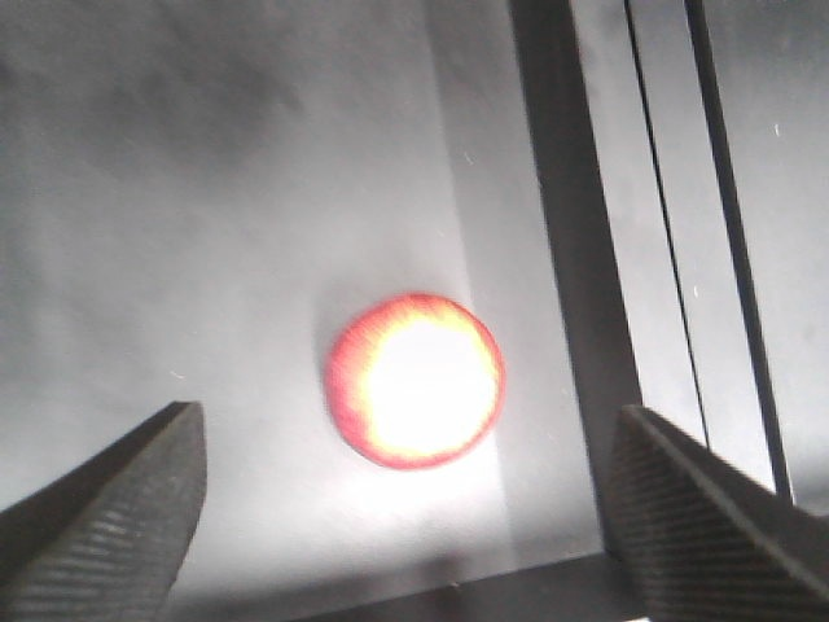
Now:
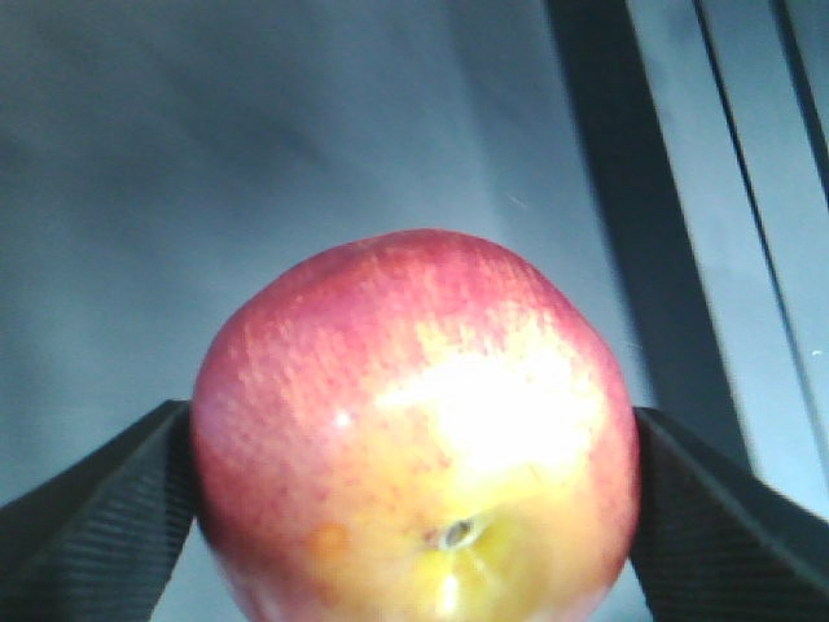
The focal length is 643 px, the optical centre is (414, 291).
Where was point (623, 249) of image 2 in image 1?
[555, 204]
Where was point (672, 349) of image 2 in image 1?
[588, 289]
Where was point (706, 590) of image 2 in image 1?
on the gripper
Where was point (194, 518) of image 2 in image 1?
on the gripper
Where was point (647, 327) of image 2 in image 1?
[569, 271]
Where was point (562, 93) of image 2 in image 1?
[513, 66]
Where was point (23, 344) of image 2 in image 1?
out of view
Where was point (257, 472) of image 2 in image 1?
moved
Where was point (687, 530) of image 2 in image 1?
on the gripper
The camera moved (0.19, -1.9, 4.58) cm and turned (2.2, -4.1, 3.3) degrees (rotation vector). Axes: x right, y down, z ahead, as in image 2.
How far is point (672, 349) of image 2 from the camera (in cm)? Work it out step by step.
Match in image 1: (588, 289)
Lens distortion: small
With the camera's turn undone = (588, 289) rotated by (-2.2, 4.1, -3.3) degrees = (639, 302)
Parallax in y = 302 − 349 = -47 px
Pixels from centre = 302 − 291 = 11 px
Depth = (focal length × move down − pixels from centre × move ahead) ÷ parallax = (643 × (-1.9) − 11 × 4.58) ÷ (-47) = (-1221.7 − 50.38) ÷ (-47) = -1272.08 ÷ (-47) = 27.1 cm
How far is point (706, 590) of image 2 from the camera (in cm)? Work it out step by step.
Match in image 1: it moves with the camera, so can't triangulate
Depth by eye ≈ 6.5 cm
